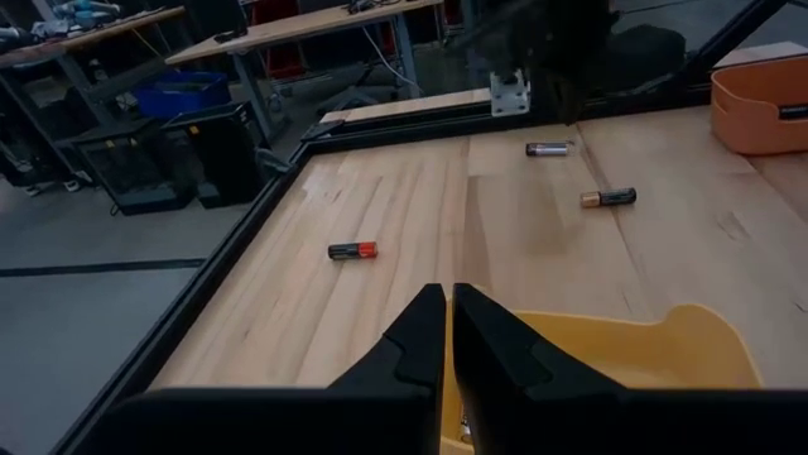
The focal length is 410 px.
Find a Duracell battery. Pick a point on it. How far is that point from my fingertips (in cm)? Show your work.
Where the fingertips would meet: pixel (444, 302), depth ≈ 11.0 cm
Duracell battery: pixel (360, 250), depth ≈ 40.3 cm
Ahead = object depth - fingertip depth = 40.3 - 11.0 = 29.3 cm
Right of the fingertips ≈ -5.6 cm
Down from the fingertips ≈ 0.0 cm
Straight-line distance = sqrt(ahead^2 + right^2 + down^2) = sqrt(29.3^2 + (-5.6)^2 + 0.0^2) = 29.8 cm
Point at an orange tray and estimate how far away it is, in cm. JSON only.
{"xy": [759, 87], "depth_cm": 44.3}
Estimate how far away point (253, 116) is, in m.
2.38
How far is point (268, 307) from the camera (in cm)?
37.9
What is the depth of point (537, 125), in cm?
56.0
